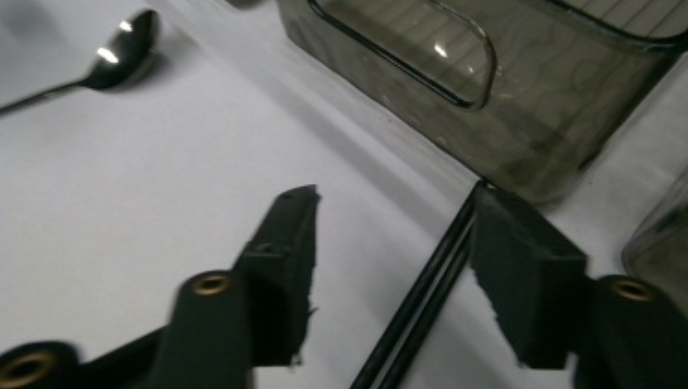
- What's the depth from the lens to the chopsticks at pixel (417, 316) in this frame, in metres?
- 0.128m.
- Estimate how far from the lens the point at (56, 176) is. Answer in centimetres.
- 17.7cm.
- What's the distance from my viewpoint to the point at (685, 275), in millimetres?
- 105mm.
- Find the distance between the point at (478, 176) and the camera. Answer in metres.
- 0.147m.
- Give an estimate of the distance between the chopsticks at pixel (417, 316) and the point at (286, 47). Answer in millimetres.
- 140mm.
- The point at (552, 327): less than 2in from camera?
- No.
